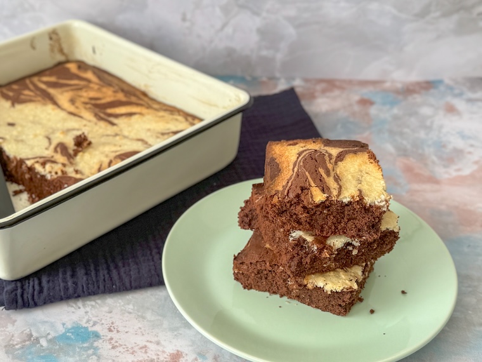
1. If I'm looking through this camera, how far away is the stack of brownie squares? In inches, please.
about 20.5 inches
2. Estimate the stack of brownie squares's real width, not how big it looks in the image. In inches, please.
about 3.9 inches
